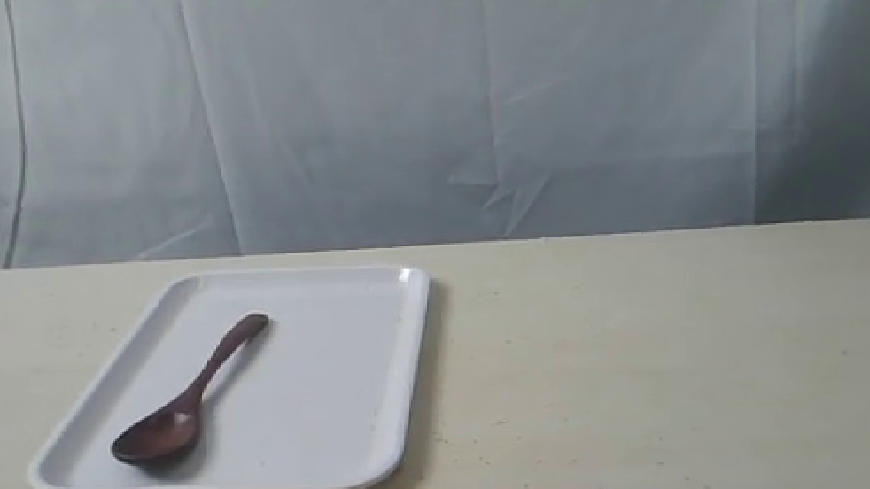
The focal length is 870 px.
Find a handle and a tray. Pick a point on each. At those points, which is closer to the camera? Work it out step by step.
Handle: pixel (252, 325), depth: about 57.4 cm
Tray: pixel (307, 410), depth: about 49.6 cm
Compare the depths: 49.6 < 57.4
Closer to the camera: tray
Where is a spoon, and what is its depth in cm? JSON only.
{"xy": [162, 436], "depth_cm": 46.4}
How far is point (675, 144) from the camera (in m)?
0.757
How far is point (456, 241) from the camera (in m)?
0.812
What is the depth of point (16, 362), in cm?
57.4
